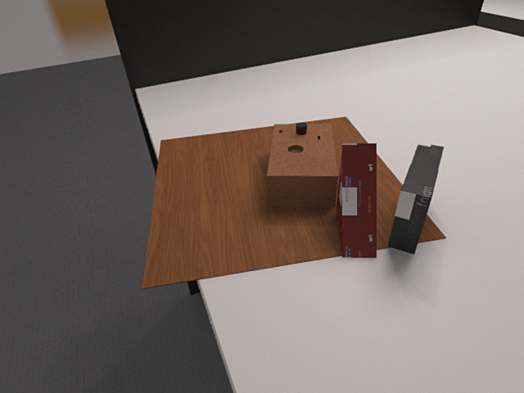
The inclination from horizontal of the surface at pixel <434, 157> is 0°.
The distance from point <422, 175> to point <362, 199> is 74 mm.
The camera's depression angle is 38°.
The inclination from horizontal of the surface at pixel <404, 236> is 90°.
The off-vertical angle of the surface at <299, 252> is 90°.
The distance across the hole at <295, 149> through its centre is 24 mm.
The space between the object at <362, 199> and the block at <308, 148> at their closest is 10 mm.
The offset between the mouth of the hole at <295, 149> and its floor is 8 mm.
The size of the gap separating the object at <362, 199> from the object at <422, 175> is 17 mm.
